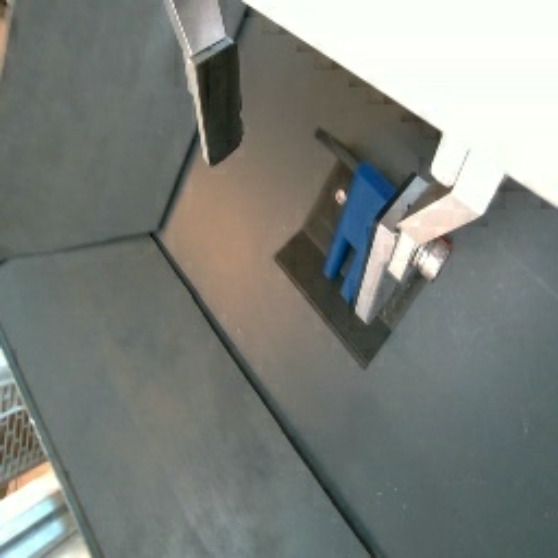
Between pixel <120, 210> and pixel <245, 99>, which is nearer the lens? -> pixel <245, 99>
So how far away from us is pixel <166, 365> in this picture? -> 40.9 centimeters
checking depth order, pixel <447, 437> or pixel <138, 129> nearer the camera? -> pixel <447, 437>
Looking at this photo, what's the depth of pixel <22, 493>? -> 40.2 centimeters
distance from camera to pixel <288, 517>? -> 35.3 centimeters
